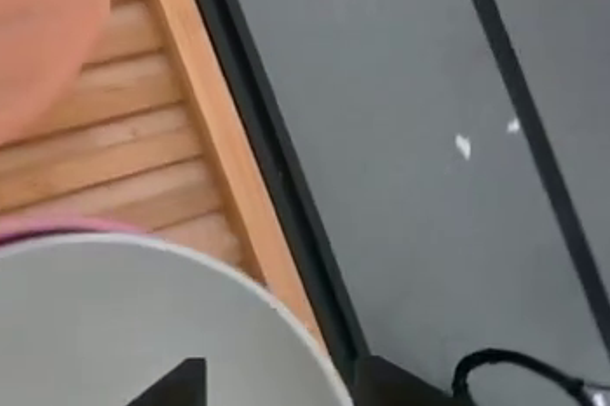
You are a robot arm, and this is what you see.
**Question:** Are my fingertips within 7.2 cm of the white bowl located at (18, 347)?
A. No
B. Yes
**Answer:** A. No

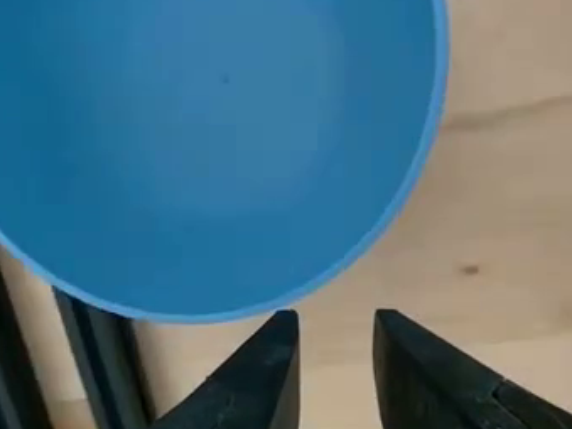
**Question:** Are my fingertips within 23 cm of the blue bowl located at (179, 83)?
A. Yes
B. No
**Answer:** A. Yes

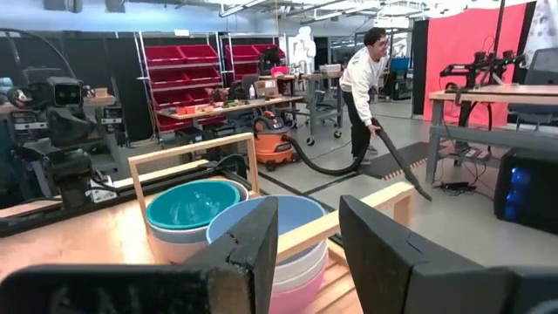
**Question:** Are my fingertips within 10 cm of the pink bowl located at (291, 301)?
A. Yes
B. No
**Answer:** B. No

